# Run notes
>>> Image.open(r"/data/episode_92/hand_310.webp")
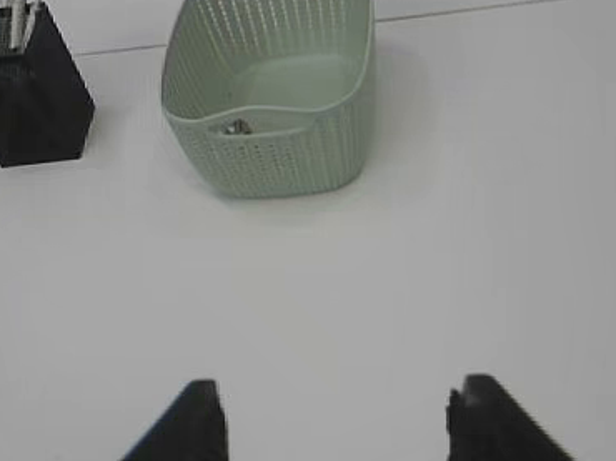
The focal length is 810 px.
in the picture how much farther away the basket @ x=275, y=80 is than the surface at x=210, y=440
61.7 cm.
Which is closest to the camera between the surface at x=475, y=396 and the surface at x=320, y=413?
The surface at x=475, y=396.
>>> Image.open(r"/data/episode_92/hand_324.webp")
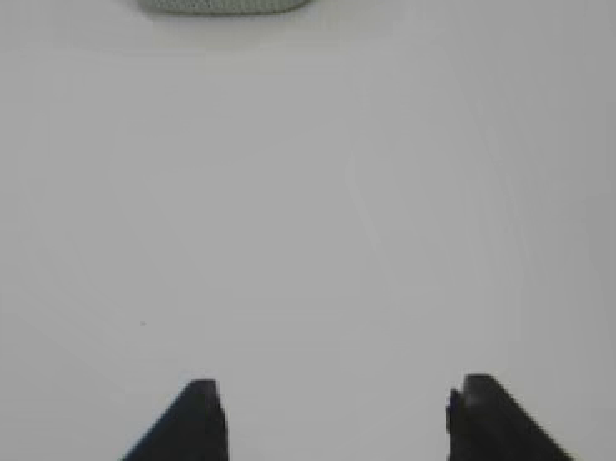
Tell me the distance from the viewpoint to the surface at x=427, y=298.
38.0 cm.
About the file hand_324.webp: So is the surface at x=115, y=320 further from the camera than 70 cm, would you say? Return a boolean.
False
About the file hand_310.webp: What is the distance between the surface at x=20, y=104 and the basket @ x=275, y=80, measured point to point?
21.0 cm.
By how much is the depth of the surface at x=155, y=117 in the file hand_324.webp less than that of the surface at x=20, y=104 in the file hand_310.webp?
19.5 cm.
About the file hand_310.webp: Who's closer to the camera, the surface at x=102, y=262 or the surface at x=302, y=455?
The surface at x=302, y=455.
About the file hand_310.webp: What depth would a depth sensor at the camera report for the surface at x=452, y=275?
54.8 cm.
